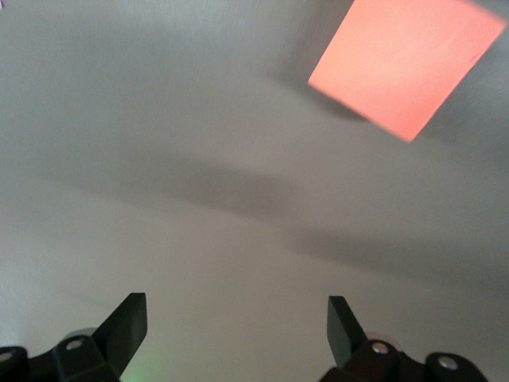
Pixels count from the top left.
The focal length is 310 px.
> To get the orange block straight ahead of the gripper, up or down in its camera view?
up
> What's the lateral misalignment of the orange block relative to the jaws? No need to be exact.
right: 76mm
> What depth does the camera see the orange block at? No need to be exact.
about 145mm
